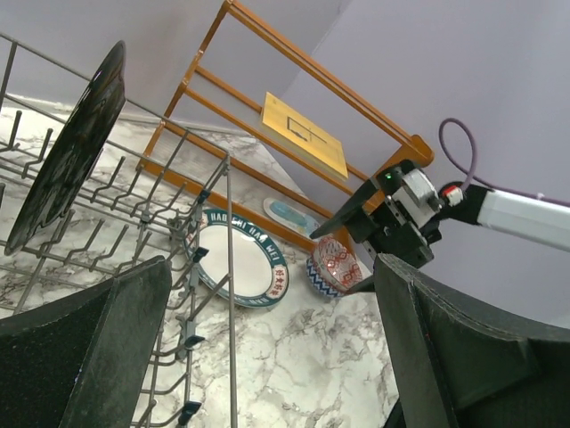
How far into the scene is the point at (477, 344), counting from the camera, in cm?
The camera is 7.0 cm from the point at (477, 344).
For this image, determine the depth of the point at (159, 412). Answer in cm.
Roughly 36.0 cm.
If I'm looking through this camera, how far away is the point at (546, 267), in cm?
About 71.8 cm from the camera.
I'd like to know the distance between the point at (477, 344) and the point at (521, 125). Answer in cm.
roughly 80.3 cm
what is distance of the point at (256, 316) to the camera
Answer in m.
0.536 m from the camera.
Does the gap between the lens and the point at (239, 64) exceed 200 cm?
no
